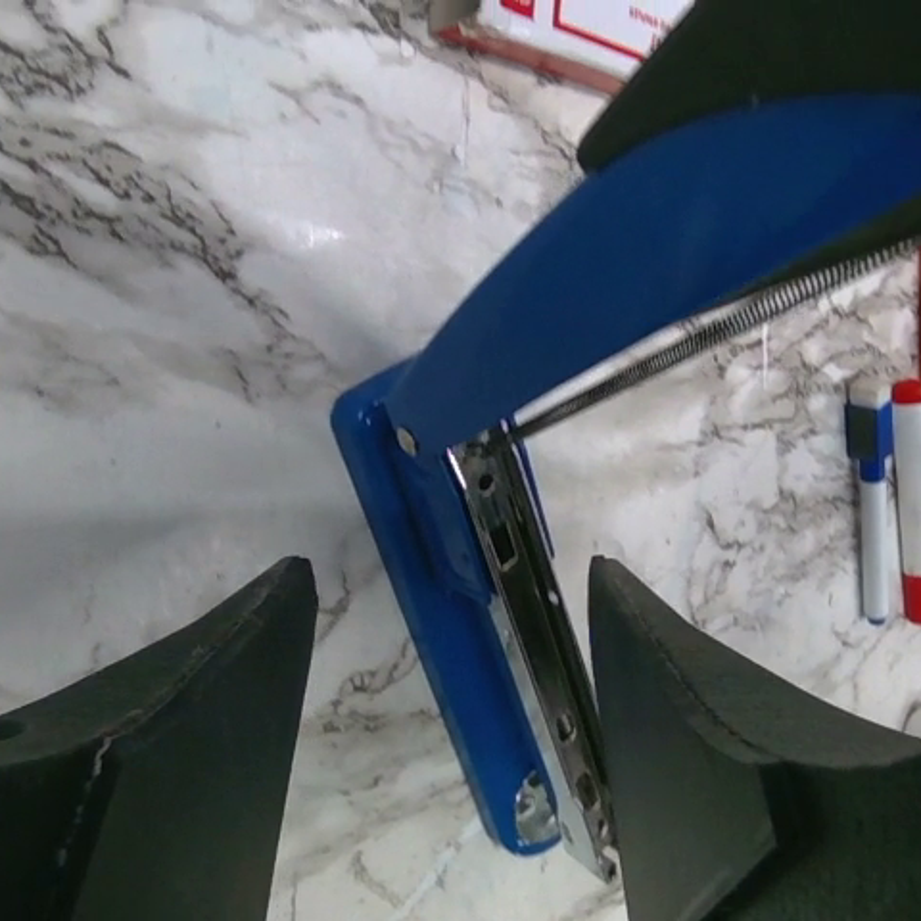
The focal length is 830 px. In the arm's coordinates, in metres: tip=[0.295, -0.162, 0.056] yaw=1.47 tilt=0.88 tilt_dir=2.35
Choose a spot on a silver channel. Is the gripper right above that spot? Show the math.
Silver channel: pixel (507, 519)
Going straight down, the gripper lands at: (332, 519)
Gap right in the picture ≈ 0.025 m
Gap up in the picture ≈ 0.004 m
Picture right, in the arm's axes = (cos(yaw), sin(yaw)) = (cos(1.47), sin(1.47)) = (0.101, 0.995)
Picture up, in the arm's axes = (-sin(yaw), cos(yaw)) = (-0.995, 0.101)
Move = gap right · picture right + gap up · picture up = 0.025 · (0.101, 0.995) + 0.004 · (-0.995, 0.101) = (-0.001, 0.025) m
New position = tip + move = (0.295, -0.162) + (-0.001, 0.025) = (0.294, -0.137) m
Length of the move = √((-0.001)² + 0.025²) = 0.025 m
Lined up (within 0.02 m)? 0.025 ≥ 0.02, so no
